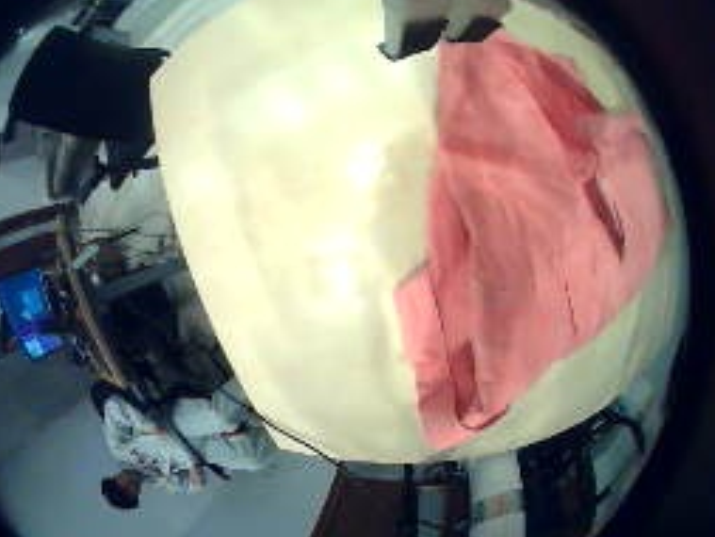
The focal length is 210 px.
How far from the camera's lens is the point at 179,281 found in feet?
4.090

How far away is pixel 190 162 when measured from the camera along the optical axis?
0.202m

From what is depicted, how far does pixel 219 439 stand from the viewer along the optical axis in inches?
30.40

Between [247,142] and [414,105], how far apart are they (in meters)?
0.169

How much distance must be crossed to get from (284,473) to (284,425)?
1.593m

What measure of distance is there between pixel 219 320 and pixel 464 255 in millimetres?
316

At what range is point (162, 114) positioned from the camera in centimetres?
18.6

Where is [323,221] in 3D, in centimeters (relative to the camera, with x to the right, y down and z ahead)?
(-3.1, -4.5, 20.0)

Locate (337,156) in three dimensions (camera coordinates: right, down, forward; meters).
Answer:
(-0.015, -0.103, 0.182)

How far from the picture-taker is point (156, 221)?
3.790 ft

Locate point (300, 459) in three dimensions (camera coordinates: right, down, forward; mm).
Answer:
(-374, 1547, 1265)

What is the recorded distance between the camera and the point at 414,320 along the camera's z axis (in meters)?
0.192

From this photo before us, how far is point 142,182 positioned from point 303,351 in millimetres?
2039

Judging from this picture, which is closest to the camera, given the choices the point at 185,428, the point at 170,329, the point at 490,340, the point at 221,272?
the point at 490,340

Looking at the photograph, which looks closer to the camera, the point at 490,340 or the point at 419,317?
the point at 490,340

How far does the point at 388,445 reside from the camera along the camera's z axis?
26.9 centimetres

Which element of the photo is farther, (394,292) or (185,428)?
(185,428)

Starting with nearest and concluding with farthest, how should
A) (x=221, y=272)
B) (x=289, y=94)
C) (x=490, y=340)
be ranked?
(x=490, y=340), (x=289, y=94), (x=221, y=272)

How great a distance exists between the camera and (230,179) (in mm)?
202

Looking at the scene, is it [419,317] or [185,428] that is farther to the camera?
[185,428]

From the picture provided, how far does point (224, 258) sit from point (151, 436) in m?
1.371

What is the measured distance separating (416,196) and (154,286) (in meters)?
2.026

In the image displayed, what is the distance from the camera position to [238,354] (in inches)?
10.65
